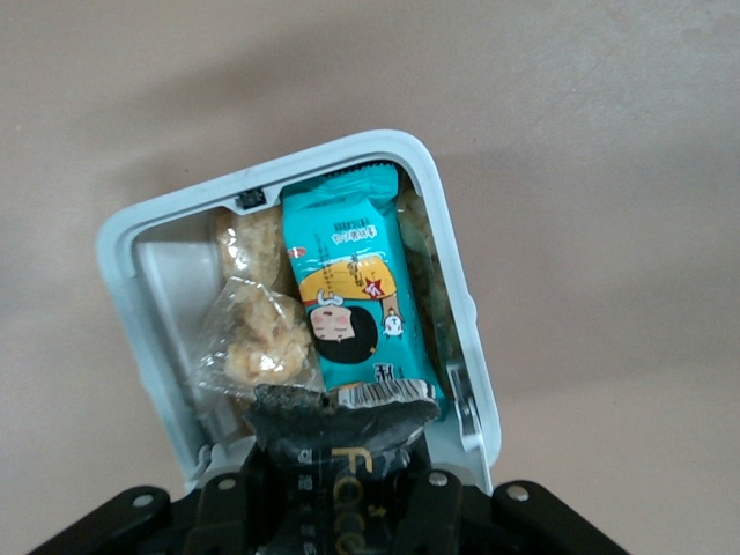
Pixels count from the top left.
I want to know how far point (398, 380) is from the camera. Answer in mm. Roughly is fine.
~137 mm
Please tell me whether point (316, 450) or point (130, 246) is farther from the camera.
point (130, 246)
Point (678, 538) to point (316, 450), how far in mm? Roughly is fine.
~320 mm
